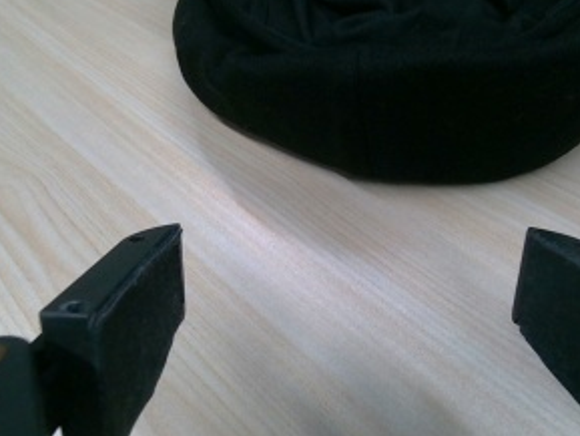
Is the point at [354, 256] more distant from the camera than 30 cm? Answer yes or no. No.
Is the point at [225, 330] nearer the camera than the point at [542, 256], or is it the reverse? the point at [542, 256]
Which object lies further away from the lens, the point at [31, 155] or the point at [378, 290]? Probably the point at [31, 155].
Which is nearer to the camera, would you say: the point at [217, 135] or the point at [446, 332]? The point at [446, 332] is the nearer one.
How far is the point at [225, 330] away from the point at [542, 256]? Around 9.6 cm.
Please determine how far apart the point at [378, 290] and the point at [446, 332] are. ~2.5 cm
